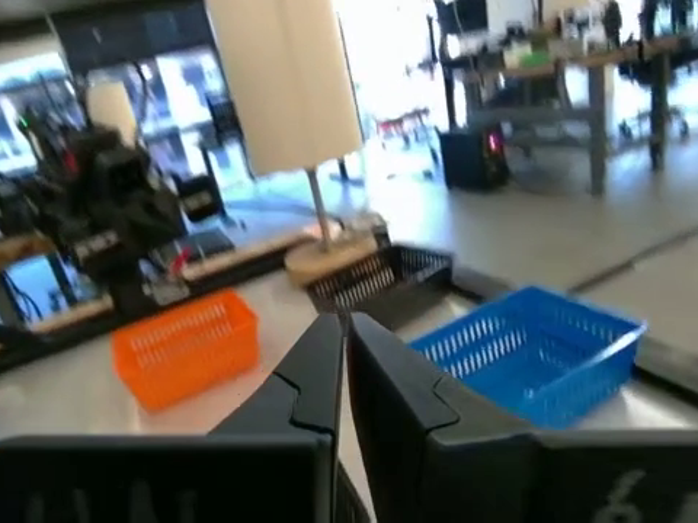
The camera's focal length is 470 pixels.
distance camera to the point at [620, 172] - 2518 mm
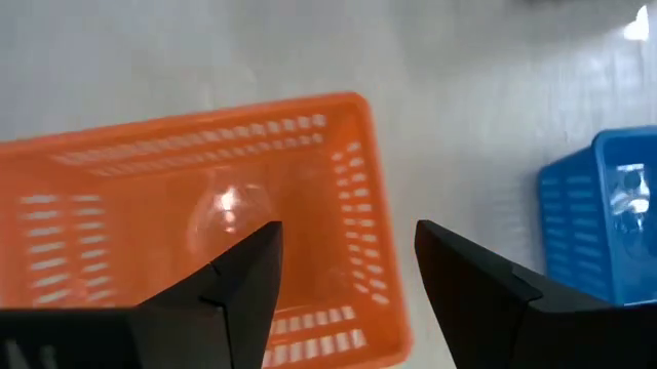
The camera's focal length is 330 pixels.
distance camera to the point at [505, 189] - 191 mm
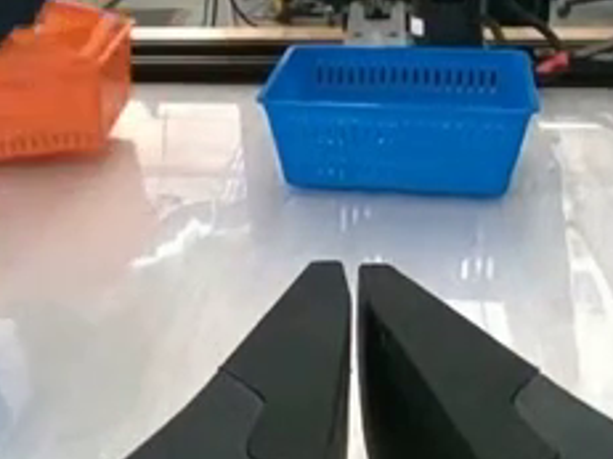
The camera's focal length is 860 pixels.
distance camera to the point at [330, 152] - 562 mm
